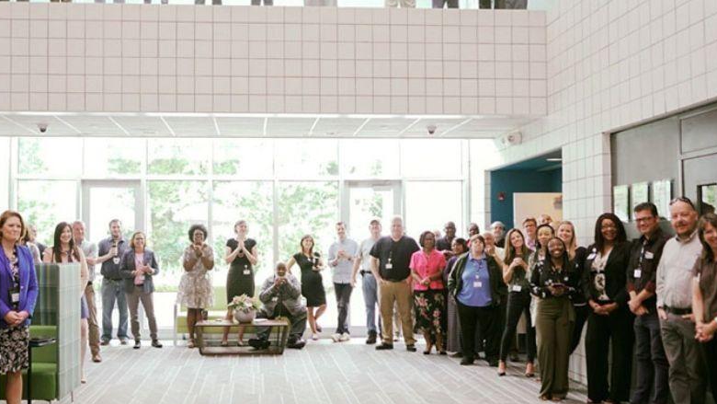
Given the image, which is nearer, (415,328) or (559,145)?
(559,145)

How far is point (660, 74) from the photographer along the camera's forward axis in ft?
21.8

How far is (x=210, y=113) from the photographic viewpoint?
8.70 m

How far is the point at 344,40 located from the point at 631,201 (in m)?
3.12

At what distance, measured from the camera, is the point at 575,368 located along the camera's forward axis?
8.19 metres

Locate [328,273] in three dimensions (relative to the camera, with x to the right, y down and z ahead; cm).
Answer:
(-44, 103, 1299)

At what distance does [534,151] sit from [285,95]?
281 cm

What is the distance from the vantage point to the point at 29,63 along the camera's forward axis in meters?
8.32

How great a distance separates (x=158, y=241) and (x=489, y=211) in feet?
15.4

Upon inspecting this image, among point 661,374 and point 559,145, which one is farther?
point 559,145

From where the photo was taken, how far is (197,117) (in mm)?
9199

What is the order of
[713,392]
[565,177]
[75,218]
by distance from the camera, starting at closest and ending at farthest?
[713,392]
[565,177]
[75,218]

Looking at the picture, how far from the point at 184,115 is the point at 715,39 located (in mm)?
5066

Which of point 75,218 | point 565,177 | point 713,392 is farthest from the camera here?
point 75,218

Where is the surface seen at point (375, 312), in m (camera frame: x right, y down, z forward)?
(0.21, 1.38, 11.45)

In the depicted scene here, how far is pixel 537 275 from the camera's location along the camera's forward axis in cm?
769

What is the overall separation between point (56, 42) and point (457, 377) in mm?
4921

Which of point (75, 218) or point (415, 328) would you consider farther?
point (75, 218)

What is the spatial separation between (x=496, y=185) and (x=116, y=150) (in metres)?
5.45

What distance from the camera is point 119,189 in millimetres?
12891

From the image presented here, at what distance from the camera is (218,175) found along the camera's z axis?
13.1 metres

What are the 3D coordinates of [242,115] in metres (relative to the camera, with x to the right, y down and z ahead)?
(-1.17, -0.87, 8.96)

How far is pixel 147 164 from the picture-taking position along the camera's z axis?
42.3ft
